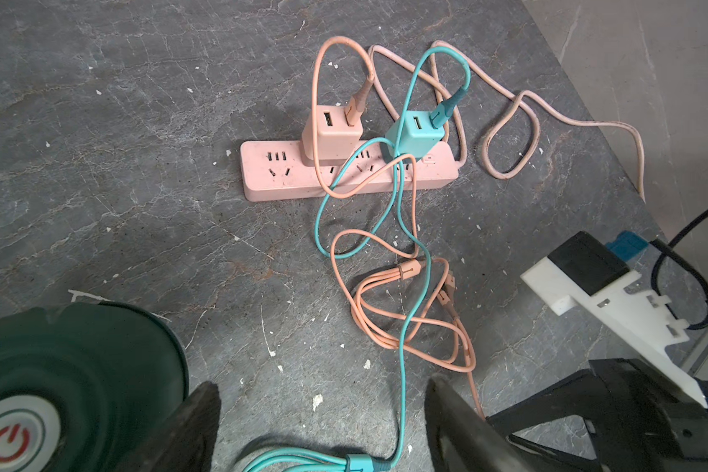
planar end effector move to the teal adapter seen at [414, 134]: 0.08 metres to the right, 0.05 metres up.
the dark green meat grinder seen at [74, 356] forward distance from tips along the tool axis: 0.01 metres.
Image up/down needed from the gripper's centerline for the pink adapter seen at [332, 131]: Up.
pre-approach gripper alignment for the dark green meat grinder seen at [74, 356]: 0.09 metres to the left, 0.01 metres up.
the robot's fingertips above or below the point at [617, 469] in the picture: Above.
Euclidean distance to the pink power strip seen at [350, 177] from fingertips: 0.20 metres.
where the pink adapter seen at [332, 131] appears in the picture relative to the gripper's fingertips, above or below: Above.
